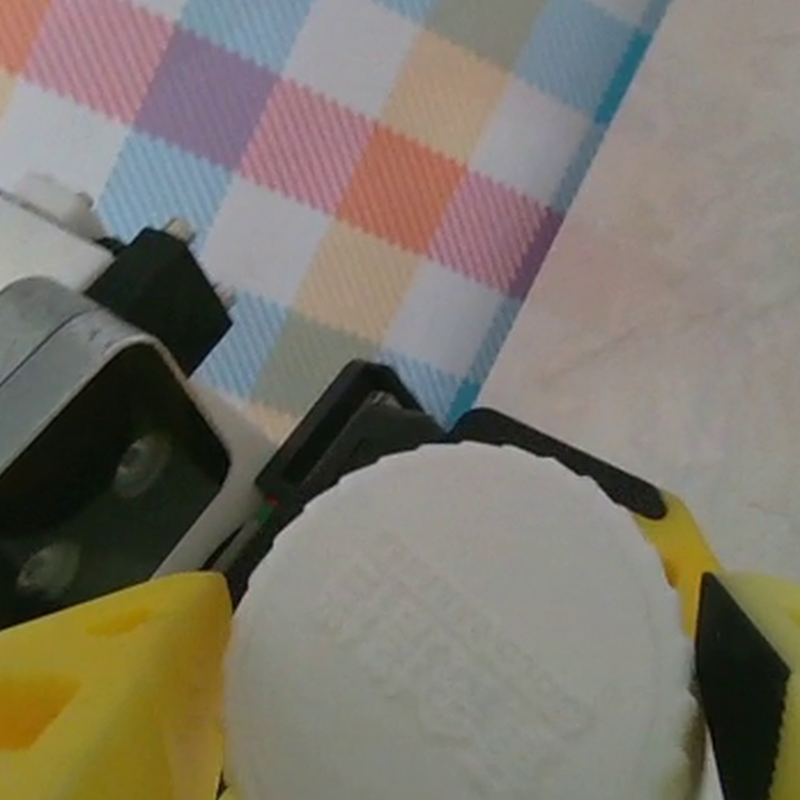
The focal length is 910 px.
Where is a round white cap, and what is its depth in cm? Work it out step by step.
Position in the image: (458, 651)
Edge pixels: (233, 634), (683, 634)
Apparent size = 683 - 233 = 450 px
True size ≈ 4.3 cm
Depth = focal length × true size / apparent size = 910 × 4.3 / 450 = 8.7 cm
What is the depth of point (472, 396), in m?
0.836
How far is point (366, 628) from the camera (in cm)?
8.5
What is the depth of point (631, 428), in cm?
54.4
